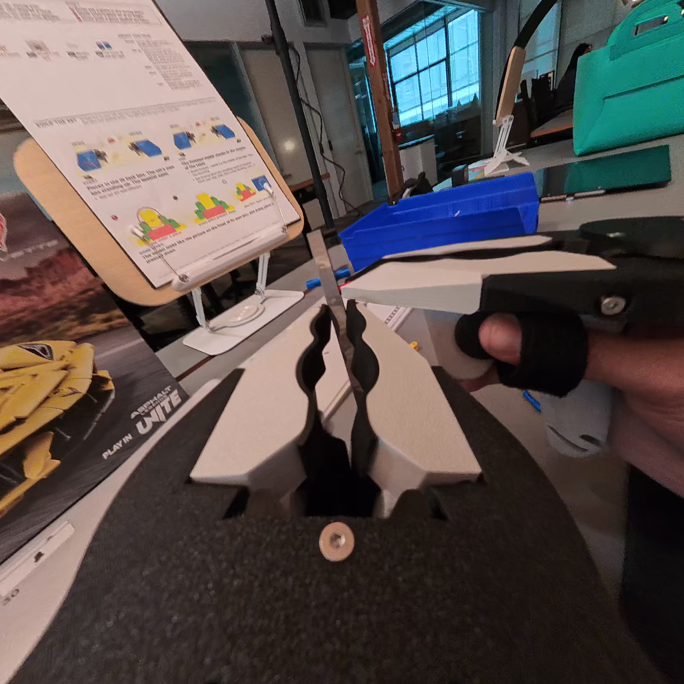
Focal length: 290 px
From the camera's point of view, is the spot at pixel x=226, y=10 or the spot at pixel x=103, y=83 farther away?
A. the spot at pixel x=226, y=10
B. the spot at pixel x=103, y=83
A. the spot at pixel x=226, y=10

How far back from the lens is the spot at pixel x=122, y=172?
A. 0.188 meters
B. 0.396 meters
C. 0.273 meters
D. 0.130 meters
B. 0.396 meters

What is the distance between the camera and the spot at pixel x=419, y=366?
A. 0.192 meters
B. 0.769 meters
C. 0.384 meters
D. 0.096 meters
D. 0.096 meters

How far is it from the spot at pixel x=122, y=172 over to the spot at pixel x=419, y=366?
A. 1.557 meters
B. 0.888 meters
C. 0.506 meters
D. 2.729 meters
C. 0.506 meters

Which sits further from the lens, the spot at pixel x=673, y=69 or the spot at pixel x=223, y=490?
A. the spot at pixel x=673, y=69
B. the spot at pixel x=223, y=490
A. the spot at pixel x=673, y=69

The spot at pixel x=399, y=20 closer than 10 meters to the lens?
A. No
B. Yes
B. Yes

